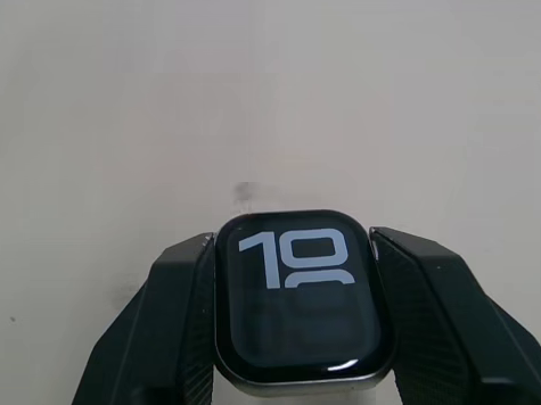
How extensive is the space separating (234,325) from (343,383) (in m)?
0.022

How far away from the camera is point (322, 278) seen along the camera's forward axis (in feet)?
0.296

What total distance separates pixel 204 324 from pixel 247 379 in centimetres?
1.3

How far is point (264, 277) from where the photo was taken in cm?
9.0

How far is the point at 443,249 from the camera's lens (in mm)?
82

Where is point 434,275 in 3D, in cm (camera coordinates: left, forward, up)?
(-2.6, 7.3, -1.2)

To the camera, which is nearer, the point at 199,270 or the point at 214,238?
the point at 199,270

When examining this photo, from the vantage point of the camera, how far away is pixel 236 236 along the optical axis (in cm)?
9.6

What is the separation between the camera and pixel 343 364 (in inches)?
3.16

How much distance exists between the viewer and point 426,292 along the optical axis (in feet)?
0.233

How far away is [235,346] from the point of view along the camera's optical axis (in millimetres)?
82

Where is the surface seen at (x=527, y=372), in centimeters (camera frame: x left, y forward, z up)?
(-3.4, 6.1, -2.2)

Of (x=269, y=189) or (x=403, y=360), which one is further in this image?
(x=269, y=189)

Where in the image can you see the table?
(431,98)

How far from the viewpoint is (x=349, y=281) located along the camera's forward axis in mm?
90

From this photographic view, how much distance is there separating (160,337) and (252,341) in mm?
24

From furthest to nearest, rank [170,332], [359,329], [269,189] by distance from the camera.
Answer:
[269,189]
[359,329]
[170,332]
